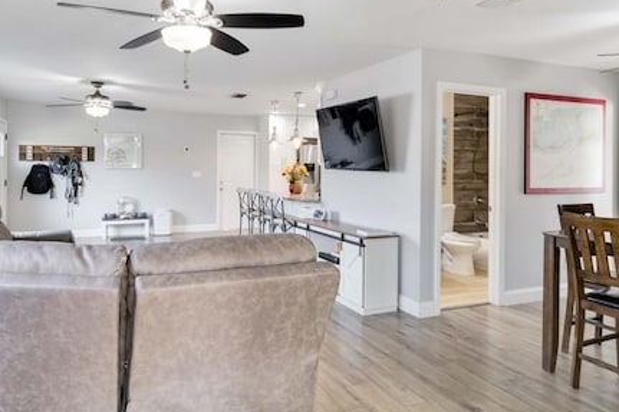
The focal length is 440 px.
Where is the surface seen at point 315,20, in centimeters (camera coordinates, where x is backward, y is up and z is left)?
(-316, 136, -4)

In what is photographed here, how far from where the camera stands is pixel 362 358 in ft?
10.6

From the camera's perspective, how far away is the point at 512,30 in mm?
3521

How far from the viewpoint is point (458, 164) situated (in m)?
7.32

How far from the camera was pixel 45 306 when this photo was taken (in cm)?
149

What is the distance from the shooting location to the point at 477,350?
11.3ft

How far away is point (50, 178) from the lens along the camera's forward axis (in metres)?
7.40

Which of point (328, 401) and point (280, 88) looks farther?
point (280, 88)

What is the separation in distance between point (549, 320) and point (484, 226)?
185 inches

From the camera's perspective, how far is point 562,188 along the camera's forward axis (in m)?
4.84

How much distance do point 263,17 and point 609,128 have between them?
4.57 metres

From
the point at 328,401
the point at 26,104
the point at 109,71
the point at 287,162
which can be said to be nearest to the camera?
the point at 328,401

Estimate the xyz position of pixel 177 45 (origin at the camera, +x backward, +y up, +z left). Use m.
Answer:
(-2.29, 0.87, 0.72)

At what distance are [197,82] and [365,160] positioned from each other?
2.43 meters

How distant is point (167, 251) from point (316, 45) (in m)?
2.69

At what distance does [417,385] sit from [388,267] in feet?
4.91

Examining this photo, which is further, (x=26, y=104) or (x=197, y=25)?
(x=26, y=104)

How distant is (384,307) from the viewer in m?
4.26

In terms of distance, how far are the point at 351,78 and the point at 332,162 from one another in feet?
3.21

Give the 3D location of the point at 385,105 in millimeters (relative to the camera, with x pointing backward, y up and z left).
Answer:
(-4453, 1017, -755)

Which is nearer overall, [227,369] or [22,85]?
[227,369]

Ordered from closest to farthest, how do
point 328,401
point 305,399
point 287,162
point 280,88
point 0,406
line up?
point 0,406 < point 305,399 < point 328,401 < point 280,88 < point 287,162

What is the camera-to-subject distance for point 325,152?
17.1 feet
